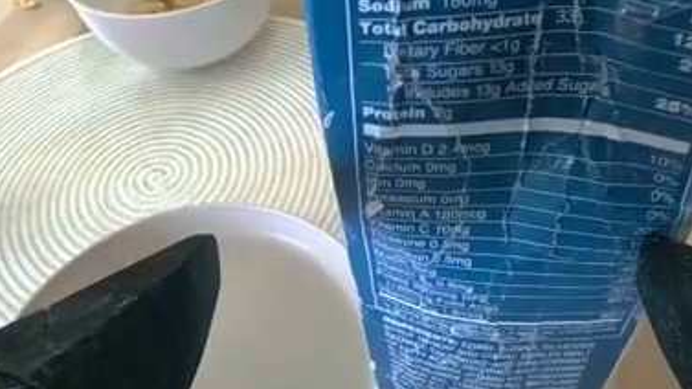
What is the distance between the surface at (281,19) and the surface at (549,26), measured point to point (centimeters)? 42.2 cm
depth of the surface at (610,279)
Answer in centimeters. 12.3 cm
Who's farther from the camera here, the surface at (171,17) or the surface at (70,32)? The surface at (70,32)
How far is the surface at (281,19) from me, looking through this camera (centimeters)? 48.3 cm
